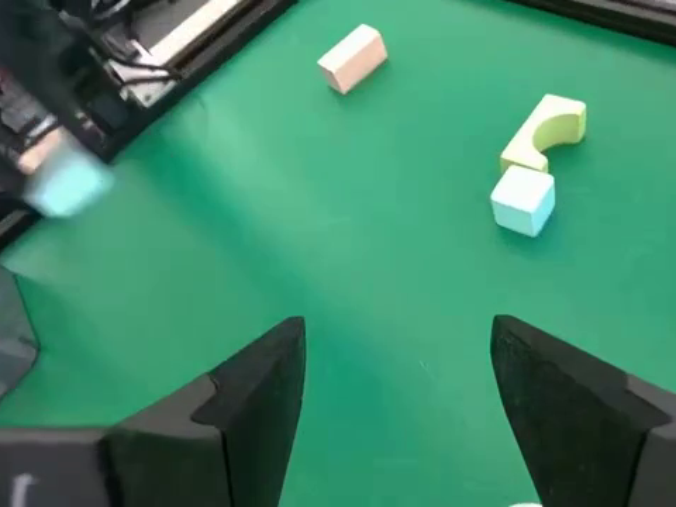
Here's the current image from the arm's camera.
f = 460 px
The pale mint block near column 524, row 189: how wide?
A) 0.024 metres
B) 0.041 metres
B) 0.041 metres
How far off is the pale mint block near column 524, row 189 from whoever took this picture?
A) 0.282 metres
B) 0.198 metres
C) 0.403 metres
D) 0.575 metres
A) 0.282 metres
